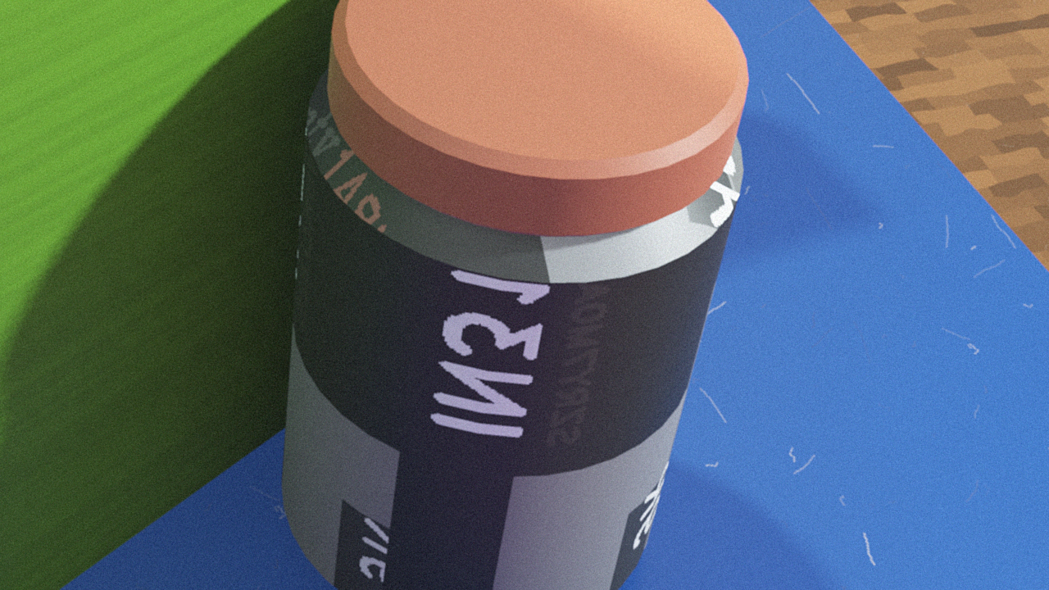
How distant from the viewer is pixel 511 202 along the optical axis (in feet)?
0.95

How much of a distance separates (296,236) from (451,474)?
0.06 m

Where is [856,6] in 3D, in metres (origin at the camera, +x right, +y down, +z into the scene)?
(0.287, -0.250, 1.694)

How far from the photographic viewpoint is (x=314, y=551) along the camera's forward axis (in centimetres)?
36.1

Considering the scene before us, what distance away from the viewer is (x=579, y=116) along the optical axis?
11.64 inches

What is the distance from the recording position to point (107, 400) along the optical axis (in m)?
0.34

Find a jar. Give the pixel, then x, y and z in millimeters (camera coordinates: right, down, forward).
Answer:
(503, 284), at (-3, -2, 297)

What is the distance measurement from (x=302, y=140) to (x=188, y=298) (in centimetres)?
3.4

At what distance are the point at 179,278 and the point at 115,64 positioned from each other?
0.177ft

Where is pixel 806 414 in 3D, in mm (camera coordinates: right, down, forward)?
(60, 26, 419)

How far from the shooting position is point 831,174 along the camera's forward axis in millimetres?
483

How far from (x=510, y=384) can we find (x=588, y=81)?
50mm

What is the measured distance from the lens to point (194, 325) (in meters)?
0.35

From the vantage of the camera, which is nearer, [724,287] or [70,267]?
[70,267]

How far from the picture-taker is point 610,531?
34.9 centimetres

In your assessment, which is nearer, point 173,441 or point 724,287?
point 173,441

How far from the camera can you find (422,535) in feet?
1.11

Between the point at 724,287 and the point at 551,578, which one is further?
the point at 724,287
